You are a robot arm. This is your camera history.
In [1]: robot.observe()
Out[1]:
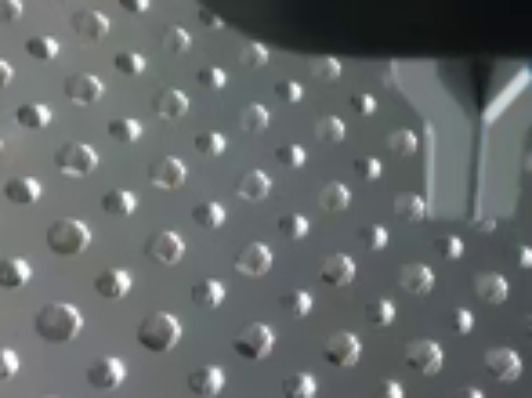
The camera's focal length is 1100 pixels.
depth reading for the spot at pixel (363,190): 26.8 cm.
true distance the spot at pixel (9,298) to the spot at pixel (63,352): 1.6 cm.
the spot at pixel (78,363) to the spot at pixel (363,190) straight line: 8.1 cm.
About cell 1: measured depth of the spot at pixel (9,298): 22.9 cm.
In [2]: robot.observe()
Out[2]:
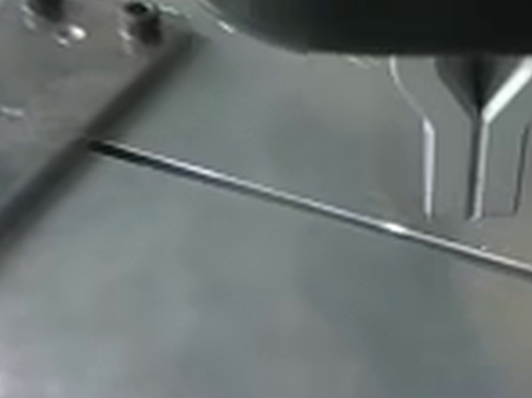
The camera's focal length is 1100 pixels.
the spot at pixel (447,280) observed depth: 22.1 cm.
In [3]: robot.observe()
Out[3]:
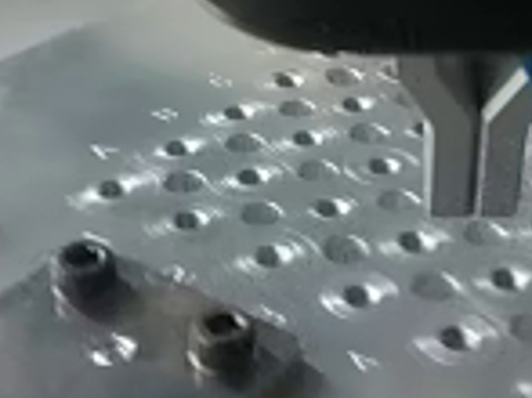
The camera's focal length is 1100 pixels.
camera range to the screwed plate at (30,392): 17.6 cm.
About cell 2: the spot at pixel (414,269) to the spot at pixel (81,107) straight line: 9.2 cm.
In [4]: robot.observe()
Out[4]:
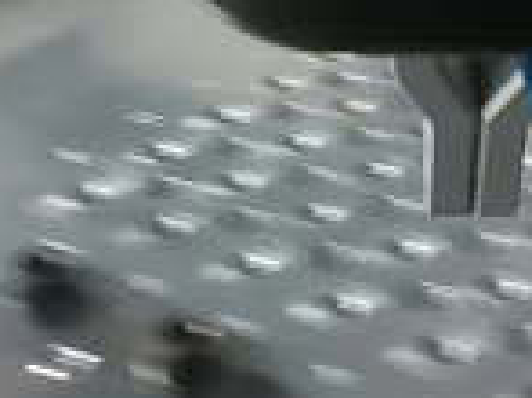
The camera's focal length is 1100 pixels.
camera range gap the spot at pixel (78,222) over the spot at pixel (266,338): 3.0 cm.
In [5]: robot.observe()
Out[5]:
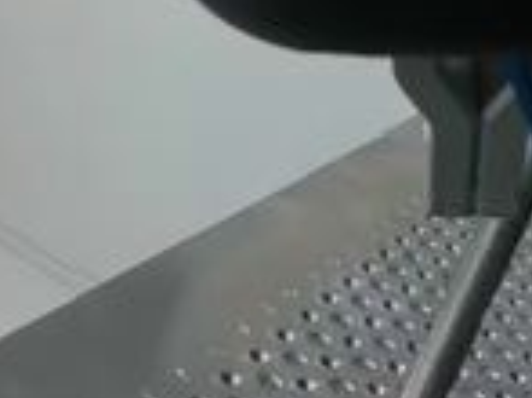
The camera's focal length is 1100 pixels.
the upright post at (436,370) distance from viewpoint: 28.2 cm.
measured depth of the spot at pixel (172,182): 148.7 cm.
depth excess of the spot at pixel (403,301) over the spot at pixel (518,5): 38.3 cm.
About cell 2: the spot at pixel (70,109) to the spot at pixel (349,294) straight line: 8.6 cm.
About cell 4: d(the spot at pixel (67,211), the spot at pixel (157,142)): 2.9 cm.
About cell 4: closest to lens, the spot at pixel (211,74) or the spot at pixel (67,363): The spot at pixel (67,363).
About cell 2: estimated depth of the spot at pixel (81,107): 26.5 cm.
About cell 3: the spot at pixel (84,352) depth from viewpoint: 18.3 cm.
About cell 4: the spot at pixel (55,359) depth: 17.0 cm.
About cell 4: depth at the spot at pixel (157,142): 23.4 cm.
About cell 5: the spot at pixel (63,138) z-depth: 155.4 cm.
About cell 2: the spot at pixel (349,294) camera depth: 22.0 cm.
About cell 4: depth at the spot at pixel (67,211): 21.3 cm.
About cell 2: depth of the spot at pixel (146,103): 27.2 cm.
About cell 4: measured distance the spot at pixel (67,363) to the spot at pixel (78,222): 4.5 cm.
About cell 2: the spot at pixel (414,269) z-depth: 22.4 cm.
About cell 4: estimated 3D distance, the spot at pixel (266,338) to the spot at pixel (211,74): 9.8 cm.
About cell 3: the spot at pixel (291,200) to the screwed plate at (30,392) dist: 7.1 cm.
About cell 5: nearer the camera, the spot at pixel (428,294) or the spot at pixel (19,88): The spot at pixel (428,294).
